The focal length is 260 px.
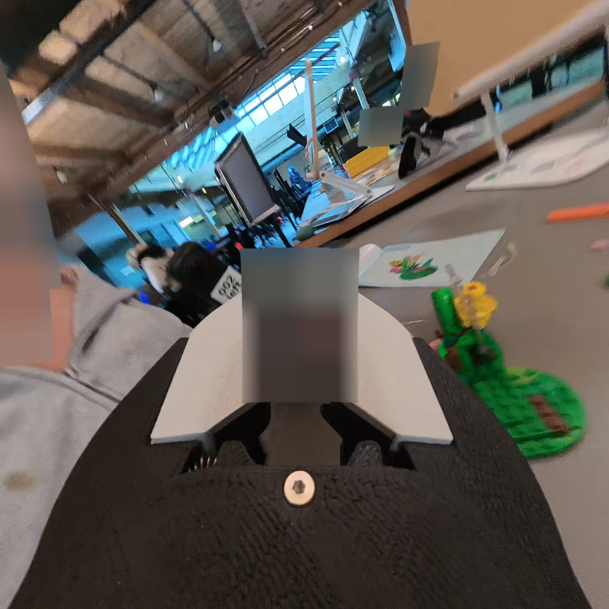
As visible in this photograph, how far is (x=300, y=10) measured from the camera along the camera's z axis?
4.72 metres

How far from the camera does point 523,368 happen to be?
183 millimetres

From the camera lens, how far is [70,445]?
170 millimetres

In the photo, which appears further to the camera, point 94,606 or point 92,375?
point 92,375

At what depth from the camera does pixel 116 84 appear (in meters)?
3.88

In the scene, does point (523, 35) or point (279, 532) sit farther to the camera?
point (523, 35)

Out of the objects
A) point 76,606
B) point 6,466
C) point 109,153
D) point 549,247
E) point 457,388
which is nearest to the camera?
point 76,606

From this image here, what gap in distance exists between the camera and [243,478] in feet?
0.17

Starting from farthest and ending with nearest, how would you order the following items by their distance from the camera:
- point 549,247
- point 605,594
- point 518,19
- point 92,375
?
point 518,19 > point 549,247 > point 92,375 > point 605,594

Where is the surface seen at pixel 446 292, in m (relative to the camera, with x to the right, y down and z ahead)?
(0.112, -0.009, 0.207)

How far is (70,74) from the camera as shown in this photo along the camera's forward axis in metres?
2.89

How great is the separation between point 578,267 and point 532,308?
0.203 feet

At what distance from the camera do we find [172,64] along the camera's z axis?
401.9cm

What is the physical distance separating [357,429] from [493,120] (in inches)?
25.40

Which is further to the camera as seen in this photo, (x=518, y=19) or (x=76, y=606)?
(x=518, y=19)

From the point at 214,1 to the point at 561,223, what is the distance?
5451 mm

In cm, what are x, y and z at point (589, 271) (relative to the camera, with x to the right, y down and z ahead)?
(24.3, -2.8, 22.6)

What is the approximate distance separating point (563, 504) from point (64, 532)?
0.19 metres

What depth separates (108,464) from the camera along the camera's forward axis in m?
0.06

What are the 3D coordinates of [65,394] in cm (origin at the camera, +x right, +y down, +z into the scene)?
(-18.1, 6.8, 19.7)

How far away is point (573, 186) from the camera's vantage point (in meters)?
0.35

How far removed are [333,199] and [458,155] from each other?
2.291 ft

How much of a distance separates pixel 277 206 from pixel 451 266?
872mm
